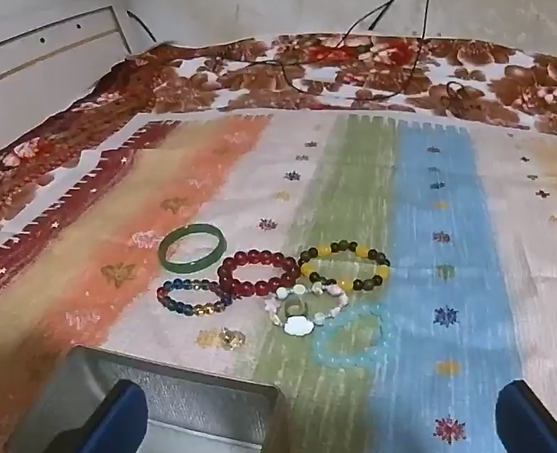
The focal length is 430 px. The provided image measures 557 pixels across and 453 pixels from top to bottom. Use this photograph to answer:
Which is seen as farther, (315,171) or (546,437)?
(315,171)

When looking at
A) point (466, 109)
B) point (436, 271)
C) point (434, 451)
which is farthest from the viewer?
point (466, 109)

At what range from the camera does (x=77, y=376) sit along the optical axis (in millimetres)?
248

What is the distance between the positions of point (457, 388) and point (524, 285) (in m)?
0.145

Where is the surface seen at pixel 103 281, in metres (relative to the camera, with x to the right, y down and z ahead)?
(-0.181, 0.053, 0.417)

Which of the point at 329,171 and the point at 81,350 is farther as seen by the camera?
the point at 329,171

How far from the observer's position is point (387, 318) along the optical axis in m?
0.342

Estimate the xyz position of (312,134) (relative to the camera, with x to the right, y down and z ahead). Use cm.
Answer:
(5.4, -15.1, 69.2)

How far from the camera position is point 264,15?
3.731 ft

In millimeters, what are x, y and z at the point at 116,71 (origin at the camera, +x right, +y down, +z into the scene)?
(-464, -443, 1114)

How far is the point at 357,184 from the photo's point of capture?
0.543m

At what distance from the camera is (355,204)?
503mm

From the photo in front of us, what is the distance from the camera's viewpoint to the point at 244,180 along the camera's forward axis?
57.7 cm

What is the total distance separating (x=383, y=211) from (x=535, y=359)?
0.817 feet

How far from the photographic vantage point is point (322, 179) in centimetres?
56.3

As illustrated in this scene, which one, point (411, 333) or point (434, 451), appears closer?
point (434, 451)

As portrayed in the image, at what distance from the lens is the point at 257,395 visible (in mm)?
221

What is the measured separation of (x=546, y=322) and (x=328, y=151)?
0.406 metres

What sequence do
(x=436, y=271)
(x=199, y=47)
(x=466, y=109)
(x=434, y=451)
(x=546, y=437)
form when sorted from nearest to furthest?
(x=546, y=437) → (x=434, y=451) → (x=436, y=271) → (x=466, y=109) → (x=199, y=47)

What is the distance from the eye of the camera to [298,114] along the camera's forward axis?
0.780 m

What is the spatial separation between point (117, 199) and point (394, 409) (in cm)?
46.0

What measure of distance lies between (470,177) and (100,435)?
0.557 metres

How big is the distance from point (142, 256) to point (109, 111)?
23.40 inches
